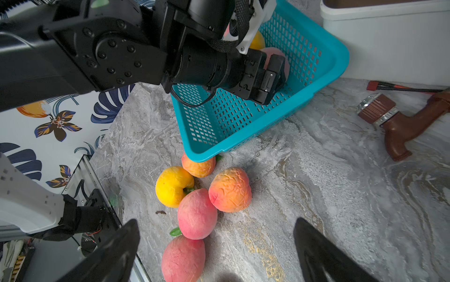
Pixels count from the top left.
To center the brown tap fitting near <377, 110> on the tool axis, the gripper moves 8.7 in right and 0.9 in up.
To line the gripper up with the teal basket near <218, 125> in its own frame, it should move 0.1 in left and 2.2 in down.
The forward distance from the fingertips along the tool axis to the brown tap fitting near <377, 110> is 6.0 in.
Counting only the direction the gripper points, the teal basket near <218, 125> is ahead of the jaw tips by 11.3 in.
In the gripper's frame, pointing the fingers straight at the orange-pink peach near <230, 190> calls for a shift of 0.7 in right and 3.7 in down.
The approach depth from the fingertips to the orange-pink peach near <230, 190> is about 5.0 in.
